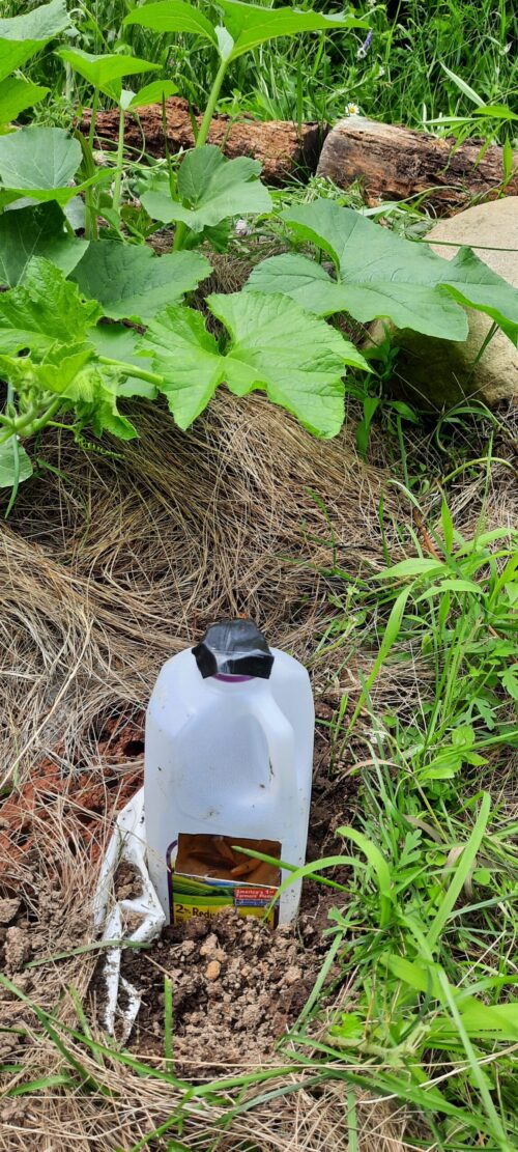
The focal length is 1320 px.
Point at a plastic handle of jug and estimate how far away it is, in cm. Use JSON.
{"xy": [278, 746], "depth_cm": 110.2}
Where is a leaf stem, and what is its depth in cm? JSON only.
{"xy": [203, 141], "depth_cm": 166.6}
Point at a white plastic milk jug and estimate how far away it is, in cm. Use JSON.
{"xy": [227, 775], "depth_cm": 113.5}
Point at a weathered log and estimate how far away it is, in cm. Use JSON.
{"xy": [222, 132], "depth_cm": 208.5}
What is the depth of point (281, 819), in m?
1.135
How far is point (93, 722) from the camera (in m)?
1.344
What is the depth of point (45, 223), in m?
1.509
